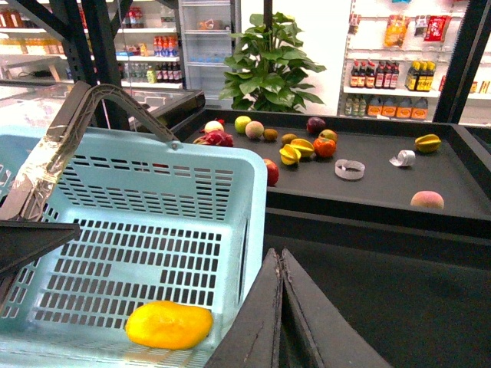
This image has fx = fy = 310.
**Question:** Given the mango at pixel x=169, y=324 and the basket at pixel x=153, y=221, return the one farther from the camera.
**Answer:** the basket

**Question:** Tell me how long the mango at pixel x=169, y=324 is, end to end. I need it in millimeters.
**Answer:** about 120 millimeters

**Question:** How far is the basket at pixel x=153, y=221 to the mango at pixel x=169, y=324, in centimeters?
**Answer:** about 19.1 centimeters

